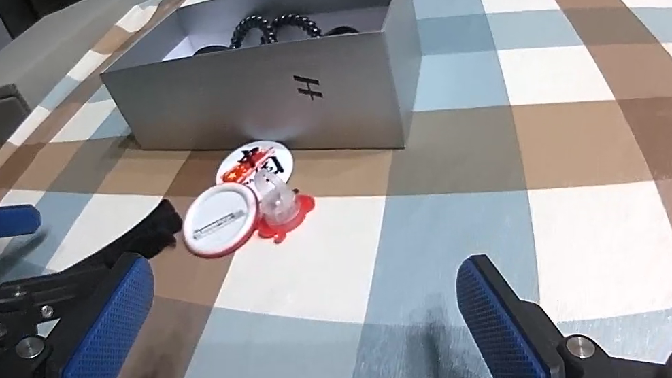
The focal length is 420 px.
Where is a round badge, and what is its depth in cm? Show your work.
Location: (222, 217)
Edge pixels: (190, 250), (252, 189)
Size in the image = sqrt((252 - 190)^2 + (250 - 189)^2) = 87 px
Actual size: about 4.2 cm
Depth = focal length * actual size / size in the image = 420 * 4.2 / 87 = 20.3 cm
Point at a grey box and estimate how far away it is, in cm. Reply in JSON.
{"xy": [331, 92], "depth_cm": 19.7}
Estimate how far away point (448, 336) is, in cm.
12.6
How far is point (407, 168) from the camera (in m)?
0.195
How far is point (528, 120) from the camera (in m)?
0.194
